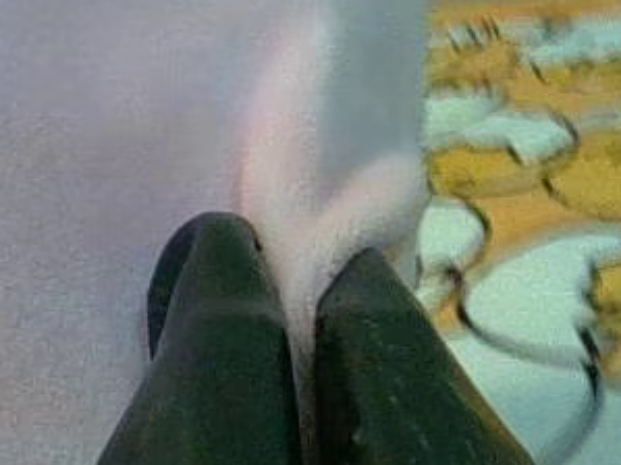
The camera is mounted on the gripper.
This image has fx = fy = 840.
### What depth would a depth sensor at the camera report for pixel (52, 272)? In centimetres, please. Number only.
10

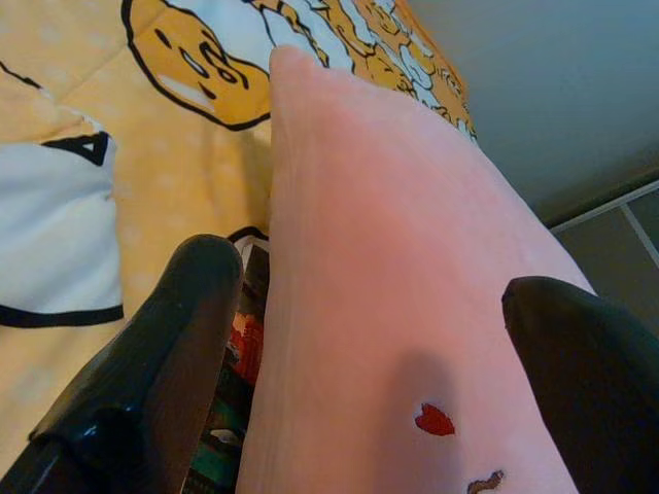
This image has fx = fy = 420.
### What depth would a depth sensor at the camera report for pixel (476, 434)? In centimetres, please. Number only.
12

